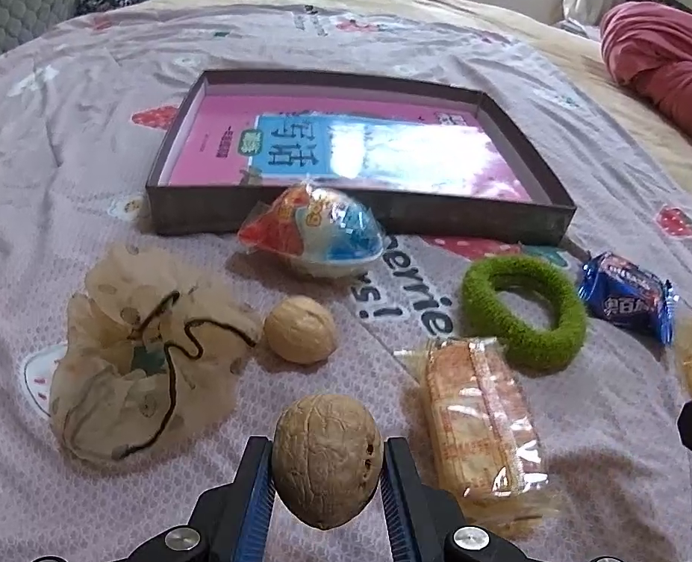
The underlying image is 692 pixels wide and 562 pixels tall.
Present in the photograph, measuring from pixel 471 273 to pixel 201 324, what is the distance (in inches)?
5.80

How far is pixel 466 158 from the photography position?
394 millimetres

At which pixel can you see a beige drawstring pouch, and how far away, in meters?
[145,354], 0.171 meters

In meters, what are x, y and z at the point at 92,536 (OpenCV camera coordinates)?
(-0.094, 0.092, 0.132)

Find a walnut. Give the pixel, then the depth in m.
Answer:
(327, 469), 0.097 m

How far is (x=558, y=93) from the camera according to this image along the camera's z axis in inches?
24.02

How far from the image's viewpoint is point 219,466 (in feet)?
0.544

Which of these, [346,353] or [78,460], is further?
[346,353]

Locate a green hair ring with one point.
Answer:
[524, 313]

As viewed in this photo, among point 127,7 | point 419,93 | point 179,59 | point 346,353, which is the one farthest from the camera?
point 127,7

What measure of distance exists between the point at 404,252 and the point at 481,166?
0.502ft

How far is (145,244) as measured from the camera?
0.270 metres

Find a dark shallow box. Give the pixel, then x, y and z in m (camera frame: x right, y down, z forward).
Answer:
(463,215), at (0.079, -0.045, 0.303)

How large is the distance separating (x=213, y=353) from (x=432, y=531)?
0.400 ft

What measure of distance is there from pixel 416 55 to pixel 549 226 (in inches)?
15.67

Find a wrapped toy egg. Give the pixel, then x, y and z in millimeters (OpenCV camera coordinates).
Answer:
[319, 230], at (-14, -26, 240)

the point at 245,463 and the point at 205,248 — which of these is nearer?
the point at 245,463

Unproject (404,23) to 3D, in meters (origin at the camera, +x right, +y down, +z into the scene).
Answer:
(0.116, -0.505, 0.795)

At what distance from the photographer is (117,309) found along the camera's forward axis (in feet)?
0.546

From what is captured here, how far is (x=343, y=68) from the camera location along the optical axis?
518mm

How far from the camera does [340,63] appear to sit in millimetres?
532

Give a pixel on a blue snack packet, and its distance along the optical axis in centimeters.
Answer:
[629,296], 24.9 centimeters

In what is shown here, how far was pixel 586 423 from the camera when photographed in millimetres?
197
